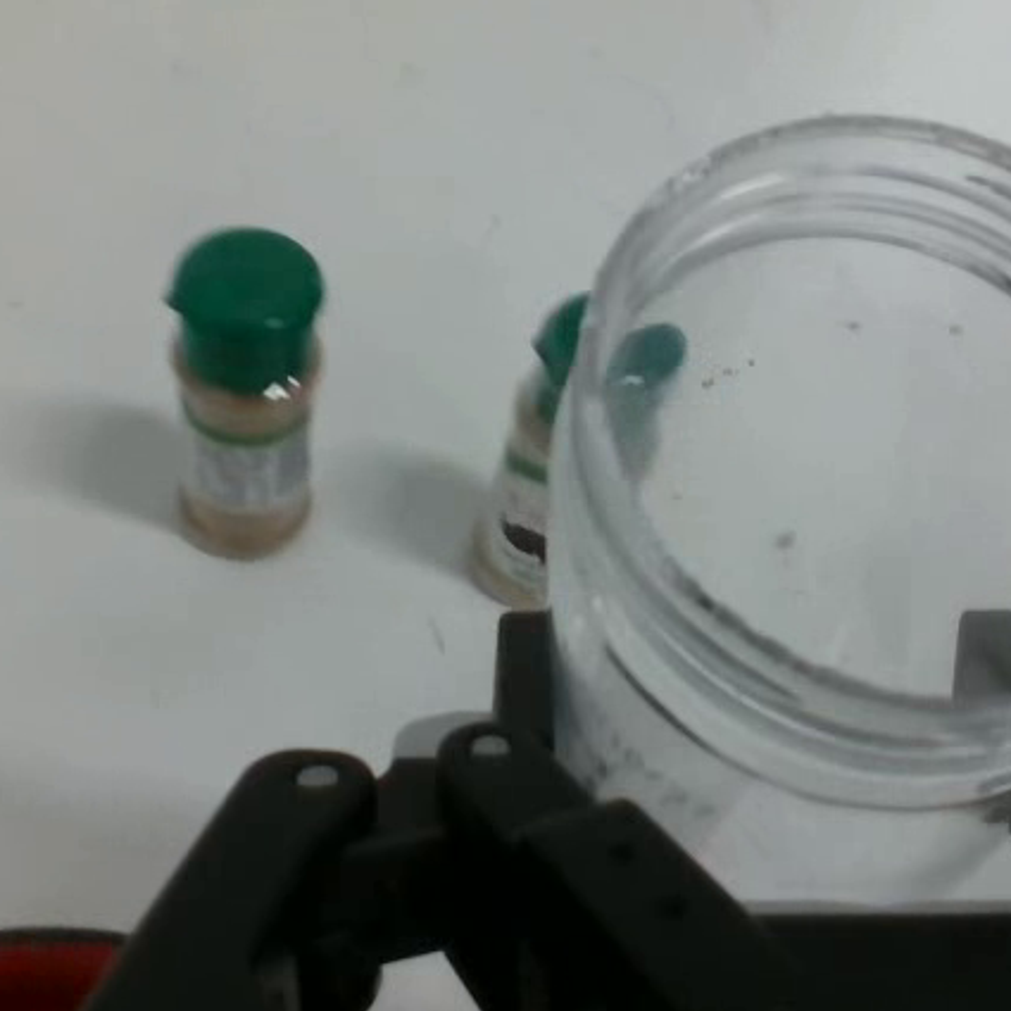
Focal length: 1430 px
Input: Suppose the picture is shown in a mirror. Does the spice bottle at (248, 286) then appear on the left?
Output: no
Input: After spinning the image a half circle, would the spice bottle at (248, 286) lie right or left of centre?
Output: right
